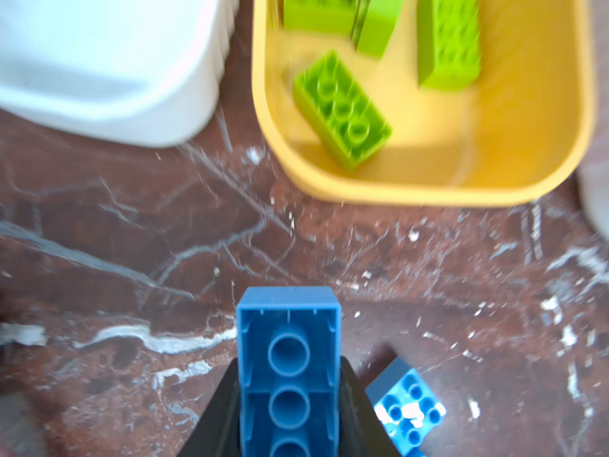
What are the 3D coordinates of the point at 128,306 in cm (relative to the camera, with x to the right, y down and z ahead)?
(-11.5, 4.7, 16.0)

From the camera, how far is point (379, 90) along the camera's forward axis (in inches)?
7.41

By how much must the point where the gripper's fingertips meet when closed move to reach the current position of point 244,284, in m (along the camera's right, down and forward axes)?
(-0.035, -0.016, 0.076)

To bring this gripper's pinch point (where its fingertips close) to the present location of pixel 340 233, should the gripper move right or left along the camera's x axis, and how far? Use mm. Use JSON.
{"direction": "right", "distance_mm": 31}

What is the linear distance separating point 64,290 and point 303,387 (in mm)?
176

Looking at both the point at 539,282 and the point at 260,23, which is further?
the point at 539,282

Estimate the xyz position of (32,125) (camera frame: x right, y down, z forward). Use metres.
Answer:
(-0.185, -0.065, 0.163)

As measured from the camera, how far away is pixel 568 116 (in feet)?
0.44

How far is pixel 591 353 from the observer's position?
0.19 metres

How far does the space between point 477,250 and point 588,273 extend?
0.276 feet

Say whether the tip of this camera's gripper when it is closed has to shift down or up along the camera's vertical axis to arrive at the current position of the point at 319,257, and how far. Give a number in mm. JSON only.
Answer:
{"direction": "up", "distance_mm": 32}

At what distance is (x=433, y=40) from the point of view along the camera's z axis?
0.576 ft

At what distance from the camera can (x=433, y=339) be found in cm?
18.1

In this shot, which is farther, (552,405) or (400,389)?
(552,405)

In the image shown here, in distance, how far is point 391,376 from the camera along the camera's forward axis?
0.16m

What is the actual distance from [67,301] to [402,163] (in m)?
0.24

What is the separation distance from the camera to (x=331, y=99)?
0.16m

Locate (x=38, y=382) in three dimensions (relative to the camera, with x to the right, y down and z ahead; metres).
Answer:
(-0.166, 0.089, 0.151)

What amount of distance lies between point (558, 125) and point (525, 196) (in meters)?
0.05

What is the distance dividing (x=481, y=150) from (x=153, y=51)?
0.24 meters

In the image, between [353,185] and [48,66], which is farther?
[48,66]

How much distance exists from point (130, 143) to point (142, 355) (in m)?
0.13

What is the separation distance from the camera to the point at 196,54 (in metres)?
0.11

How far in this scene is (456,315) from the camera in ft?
0.60

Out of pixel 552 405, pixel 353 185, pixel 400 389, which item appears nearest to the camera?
pixel 353 185

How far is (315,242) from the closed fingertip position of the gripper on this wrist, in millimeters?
94

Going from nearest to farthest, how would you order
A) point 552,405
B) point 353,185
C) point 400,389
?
point 353,185
point 400,389
point 552,405
